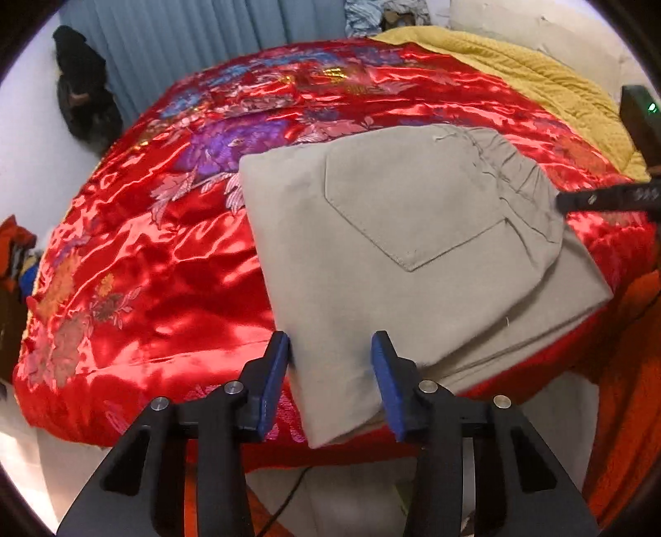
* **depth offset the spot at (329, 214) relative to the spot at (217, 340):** 0.029 m
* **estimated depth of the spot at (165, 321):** 0.163 m
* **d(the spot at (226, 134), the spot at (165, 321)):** 0.296 m
